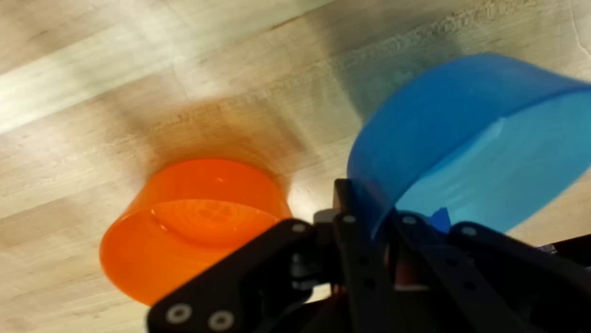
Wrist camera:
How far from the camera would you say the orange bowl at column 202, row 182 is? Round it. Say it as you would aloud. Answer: nineteen centimetres
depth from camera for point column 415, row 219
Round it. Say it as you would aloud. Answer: thirteen centimetres
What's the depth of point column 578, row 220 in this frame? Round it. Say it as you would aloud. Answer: twenty-nine centimetres
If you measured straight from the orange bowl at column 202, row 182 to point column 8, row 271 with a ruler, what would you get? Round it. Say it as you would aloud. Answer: twenty centimetres
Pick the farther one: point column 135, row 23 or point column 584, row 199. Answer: point column 584, row 199
